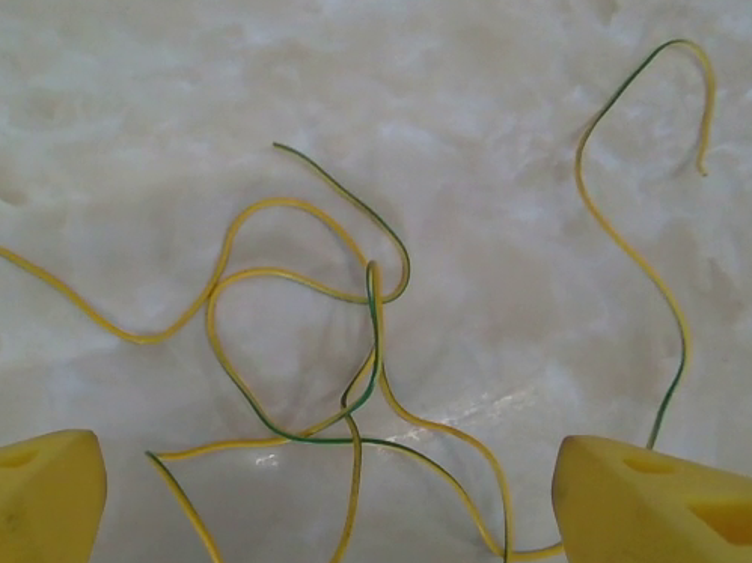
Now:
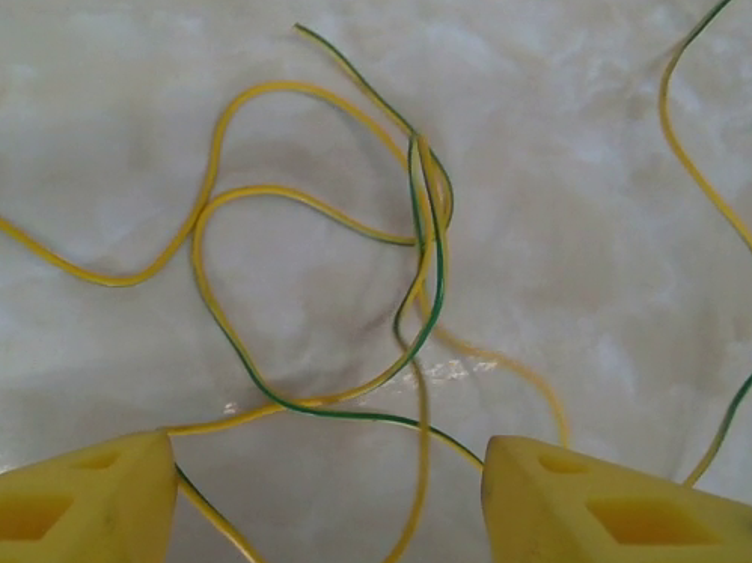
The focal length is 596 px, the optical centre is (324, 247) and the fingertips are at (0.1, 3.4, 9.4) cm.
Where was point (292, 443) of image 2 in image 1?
[291, 466]
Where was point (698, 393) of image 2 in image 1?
[637, 403]
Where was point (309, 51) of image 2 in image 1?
[288, 160]
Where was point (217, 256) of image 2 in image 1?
[227, 322]
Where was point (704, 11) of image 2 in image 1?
[615, 85]
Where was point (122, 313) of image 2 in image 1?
[155, 367]
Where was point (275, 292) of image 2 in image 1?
[272, 348]
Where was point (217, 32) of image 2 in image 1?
[218, 151]
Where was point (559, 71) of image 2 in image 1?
[494, 149]
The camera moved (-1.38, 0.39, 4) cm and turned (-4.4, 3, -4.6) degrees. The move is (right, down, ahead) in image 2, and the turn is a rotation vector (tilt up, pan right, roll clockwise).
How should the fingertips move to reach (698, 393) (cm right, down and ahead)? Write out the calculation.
Same point in image 1: (637, 403)
Lens distortion: small
Without the rotation = (637, 403) rotated by (4.4, -3, 4.6) degrees = (582, 374)
Parallax in x = 582 - 698 = -116 px
Pixels from centre = 582 - 324 = 258 px
Depth = (focal length × move right - pixels from centre × move ahead) / parallax = (596 × (-1.38) - 258 × 4) / (-116) = (-822.48 - 1032) / (-116) = -1854.48 / (-116) = 16.0 cm
Right of the camera ≈ 10.2 cm
Down from the camera ≈ 4.0 cm
From the fingertips = (right, down, depth) - fingertips = (10.2, 4.0, 16.0) - (0.1, 3.4, 9.4) = (10.1, 0.6, 6.6) cm
Would closing now pinch that exact spot? no
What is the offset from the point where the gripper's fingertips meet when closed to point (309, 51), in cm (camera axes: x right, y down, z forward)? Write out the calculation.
Same point in image 1: (288, 160)
Lens distortion: small
Without the rotation = (288, 160) rotated by (4.4, -3, 4.6) degrees = (265, 108)
Parallax in y = 108 - 51 = 57 px
Pixels from centre = 108 - 247 = -139 px
Depth = (focal length × move down - pixels from centre × move ahead) / parallax = (596 × 0.39 - (-139) × 4) / 57 = (232.44 - (-556)) / 57 = 788.44 / 57 = 13.8 cm
Right of the camera = (x - centre x) × depth / focal length = (309 - 324) × 13.8 / 596 = -0.3 cm
Down from the camera = (y - centre y) × depth / focal length = (51 - 247) × 13.8 / 596 = -4.5 cm
From the fingertips = (right, down, depth) - fingertips = (-0.3, -4.5, 13.8) - (0.1, 3.4, 9.4) = (-0.4, -7.9, 4.4) cm
Would closing now pinch that exact spot? no
